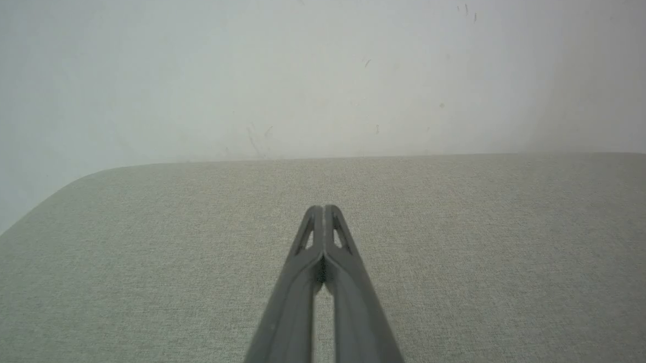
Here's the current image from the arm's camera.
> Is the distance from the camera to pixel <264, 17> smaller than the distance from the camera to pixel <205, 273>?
Nope
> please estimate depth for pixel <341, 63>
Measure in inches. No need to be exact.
Roughly 19 inches
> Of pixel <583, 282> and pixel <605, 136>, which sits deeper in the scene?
Pixel <605, 136>
